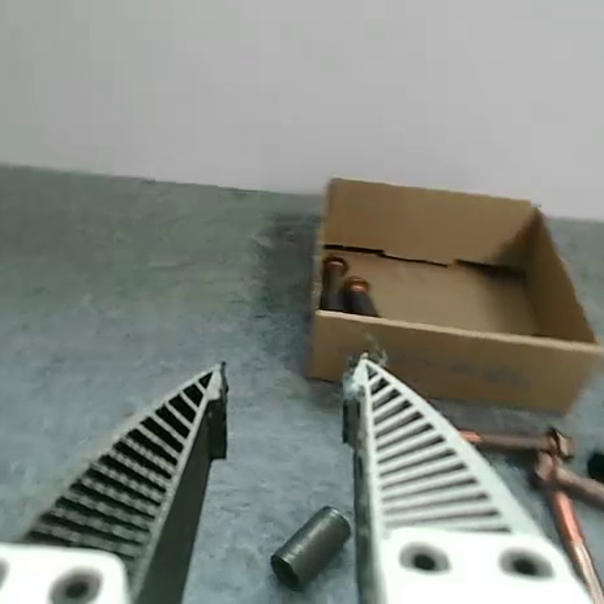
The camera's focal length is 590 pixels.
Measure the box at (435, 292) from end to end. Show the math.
Real size: about 16.2 cm
Edge pixels: (314, 278), (583, 311)
Apparent size = sqrt((583 - 314)^2 + (311 - 278)^2) = 271 px
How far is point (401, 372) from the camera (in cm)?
32.9
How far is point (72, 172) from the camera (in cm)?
50.3
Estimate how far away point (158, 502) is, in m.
0.092
